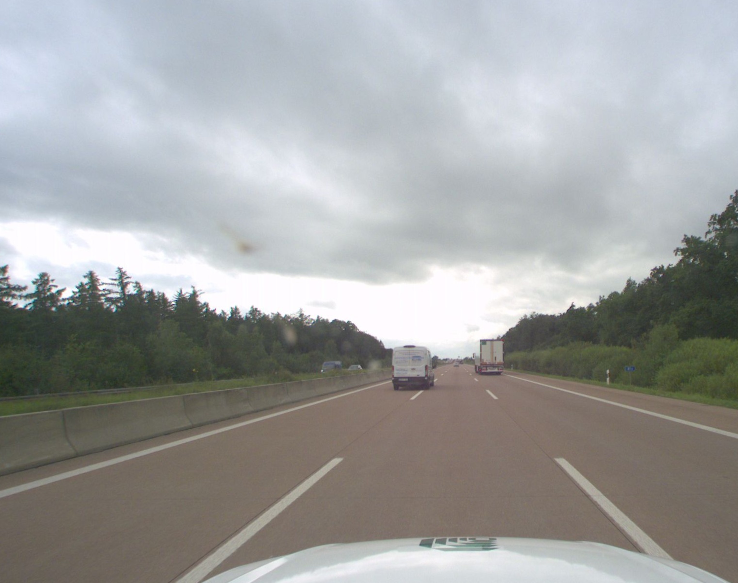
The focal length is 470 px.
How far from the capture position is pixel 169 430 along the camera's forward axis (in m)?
11.3

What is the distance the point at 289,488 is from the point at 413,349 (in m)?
18.1

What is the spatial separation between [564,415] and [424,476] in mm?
7618

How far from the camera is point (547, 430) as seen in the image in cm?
927

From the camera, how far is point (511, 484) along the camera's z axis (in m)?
5.31

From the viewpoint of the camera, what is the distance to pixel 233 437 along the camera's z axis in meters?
10.2

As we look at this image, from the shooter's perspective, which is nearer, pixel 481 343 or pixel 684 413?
pixel 684 413

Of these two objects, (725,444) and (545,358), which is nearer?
(725,444)

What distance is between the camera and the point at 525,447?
24.7 feet

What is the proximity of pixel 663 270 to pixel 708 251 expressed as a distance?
6738 millimetres

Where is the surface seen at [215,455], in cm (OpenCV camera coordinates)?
(-253, 274, 821)

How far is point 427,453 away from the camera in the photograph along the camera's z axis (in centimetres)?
740

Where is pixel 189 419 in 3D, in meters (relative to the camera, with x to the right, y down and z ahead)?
(-4.32, 3.14, 12.23)

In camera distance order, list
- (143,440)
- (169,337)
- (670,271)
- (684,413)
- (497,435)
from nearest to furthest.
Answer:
(497,435) → (143,440) → (684,413) → (670,271) → (169,337)

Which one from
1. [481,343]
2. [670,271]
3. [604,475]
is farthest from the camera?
[670,271]

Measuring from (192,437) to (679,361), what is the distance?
2934 centimetres

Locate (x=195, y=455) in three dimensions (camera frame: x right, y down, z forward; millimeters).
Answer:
(-2849, 2738, 8224)

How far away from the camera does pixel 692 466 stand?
18.5ft

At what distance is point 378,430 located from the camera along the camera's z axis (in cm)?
1029

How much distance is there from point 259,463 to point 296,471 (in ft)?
3.27

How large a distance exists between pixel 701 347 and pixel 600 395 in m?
16.2

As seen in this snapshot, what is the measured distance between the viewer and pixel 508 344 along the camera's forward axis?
48.6 m
